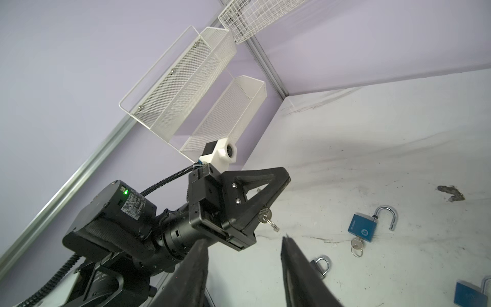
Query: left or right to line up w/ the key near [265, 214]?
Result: Right.
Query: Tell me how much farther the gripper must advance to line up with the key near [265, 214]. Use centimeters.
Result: ~7.5 centimetres.
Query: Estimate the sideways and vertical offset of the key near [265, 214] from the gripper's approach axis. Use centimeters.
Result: Right 2.6 centimetres, down 5.6 centimetres.
